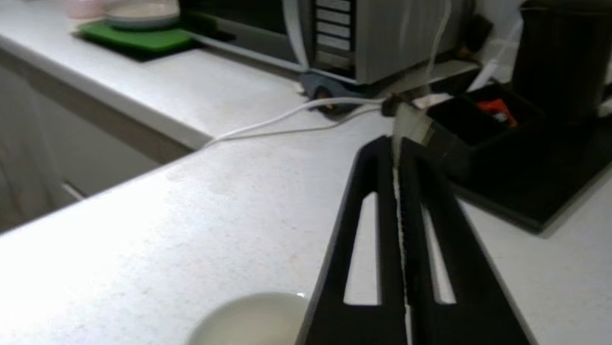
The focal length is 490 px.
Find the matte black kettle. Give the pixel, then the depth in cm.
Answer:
(572, 57), 58.2 cm

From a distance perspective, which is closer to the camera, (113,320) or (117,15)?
(113,320)

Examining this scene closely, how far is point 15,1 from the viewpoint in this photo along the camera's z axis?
136.8cm

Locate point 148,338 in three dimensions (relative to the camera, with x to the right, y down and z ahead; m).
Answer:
(-0.126, 0.134, 0.407)

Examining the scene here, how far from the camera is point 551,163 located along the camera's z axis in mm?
578

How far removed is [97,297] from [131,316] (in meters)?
0.043

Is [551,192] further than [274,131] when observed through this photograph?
No

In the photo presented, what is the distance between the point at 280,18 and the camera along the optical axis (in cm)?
80.4

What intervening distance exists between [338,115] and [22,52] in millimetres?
731

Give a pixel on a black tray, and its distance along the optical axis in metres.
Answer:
(547, 172), 0.561 metres

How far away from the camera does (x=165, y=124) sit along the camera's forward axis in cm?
77.3

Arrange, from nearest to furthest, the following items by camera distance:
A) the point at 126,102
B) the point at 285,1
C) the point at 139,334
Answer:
1. the point at 139,334
2. the point at 285,1
3. the point at 126,102

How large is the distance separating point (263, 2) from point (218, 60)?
0.176 metres

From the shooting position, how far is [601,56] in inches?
22.81

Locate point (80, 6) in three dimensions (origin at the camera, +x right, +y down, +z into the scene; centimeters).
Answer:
(-52.8, -39.2, 121.3)

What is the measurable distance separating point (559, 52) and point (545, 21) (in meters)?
0.042

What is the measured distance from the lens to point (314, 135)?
68.8 centimetres

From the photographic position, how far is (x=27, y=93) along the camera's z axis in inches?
47.04

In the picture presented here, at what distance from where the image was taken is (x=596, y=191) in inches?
21.40
